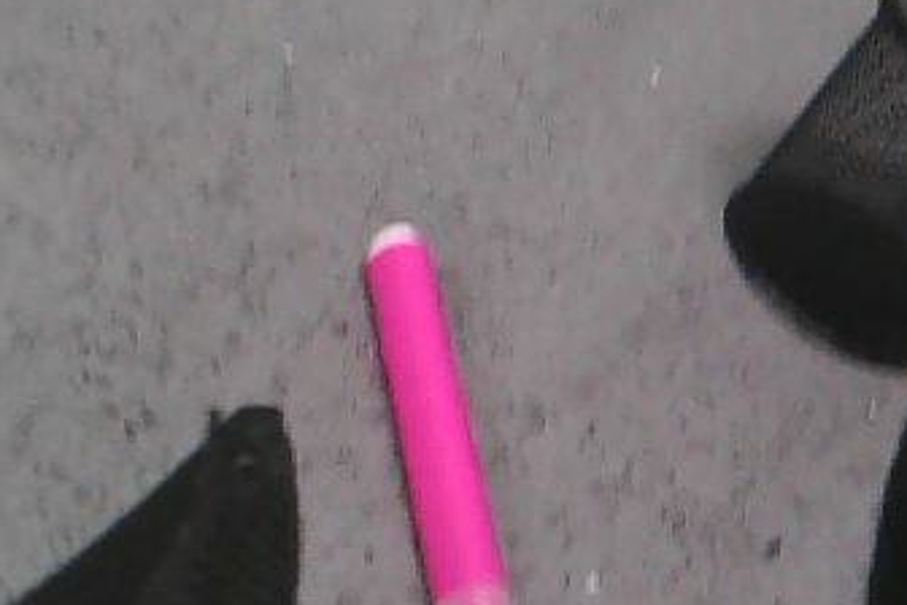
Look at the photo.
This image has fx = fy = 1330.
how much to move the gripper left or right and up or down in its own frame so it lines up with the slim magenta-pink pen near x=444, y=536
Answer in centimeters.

left 3.0 cm, down 10.2 cm

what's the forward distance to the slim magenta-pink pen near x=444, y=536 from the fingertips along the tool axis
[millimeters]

130 mm

